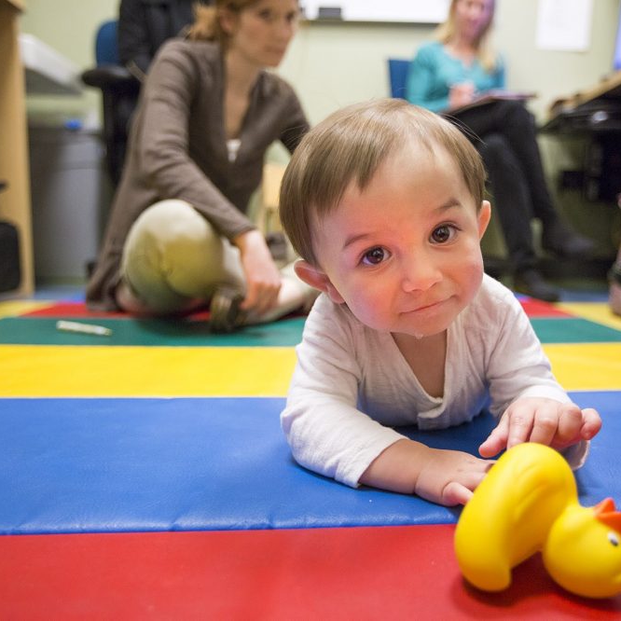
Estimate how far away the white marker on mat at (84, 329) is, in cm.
130.0
